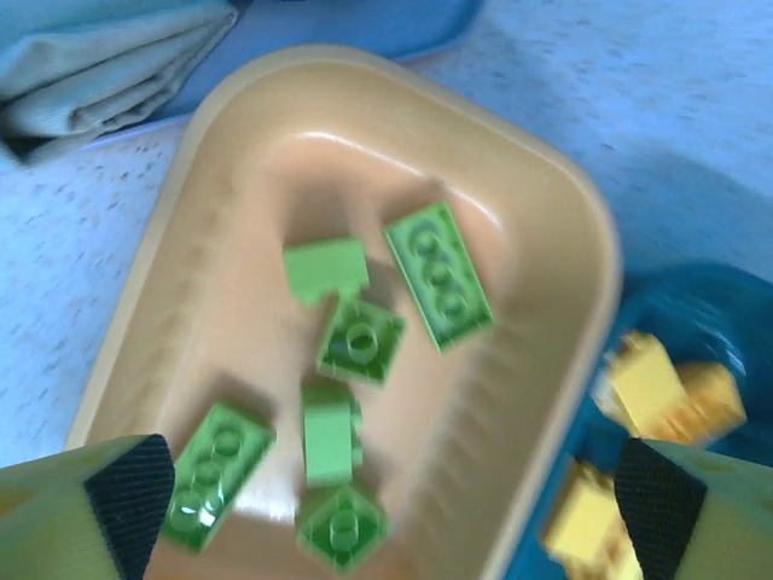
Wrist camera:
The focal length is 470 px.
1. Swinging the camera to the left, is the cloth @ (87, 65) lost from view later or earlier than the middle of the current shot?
Later.
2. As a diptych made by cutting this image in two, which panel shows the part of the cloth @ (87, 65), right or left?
Left.
